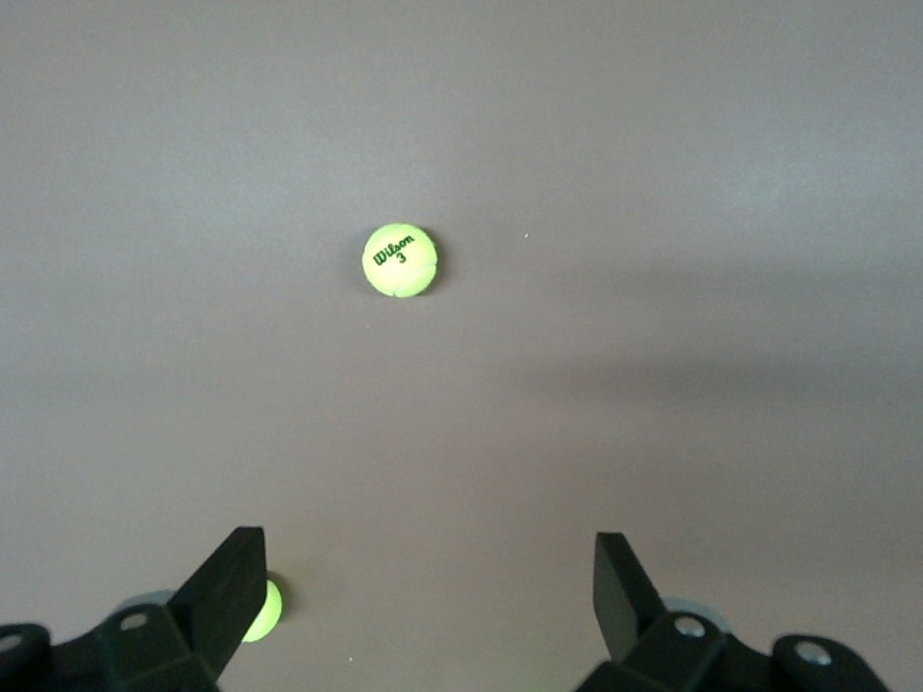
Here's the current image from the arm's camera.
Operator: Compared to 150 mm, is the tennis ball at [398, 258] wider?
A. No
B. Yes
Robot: A
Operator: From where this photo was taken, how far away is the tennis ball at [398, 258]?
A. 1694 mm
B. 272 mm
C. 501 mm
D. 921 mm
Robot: C
